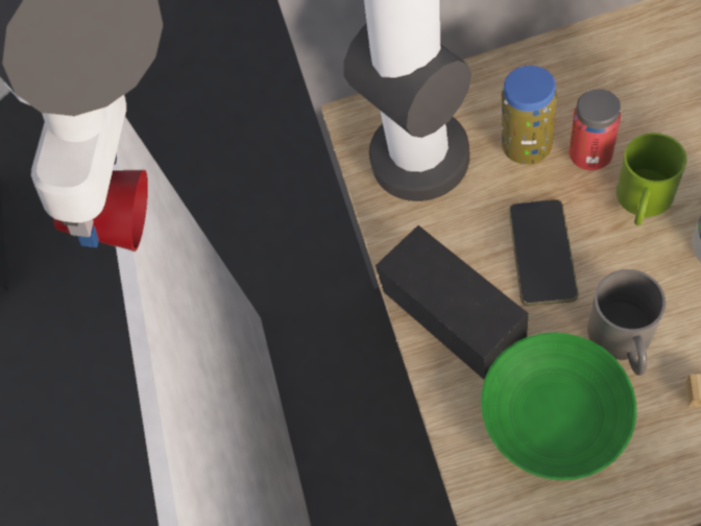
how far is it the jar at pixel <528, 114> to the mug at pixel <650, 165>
Around 196 millimeters.
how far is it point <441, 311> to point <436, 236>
Around 170 millimeters.
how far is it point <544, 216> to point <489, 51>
Around 307 millimeters.
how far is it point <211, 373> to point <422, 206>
Around 396 millimeters.
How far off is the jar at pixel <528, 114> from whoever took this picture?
Roughly 1045 millimeters from the viewpoint.
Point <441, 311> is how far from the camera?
982 millimeters or so.
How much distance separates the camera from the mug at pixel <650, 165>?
It's about 1101 millimeters away.
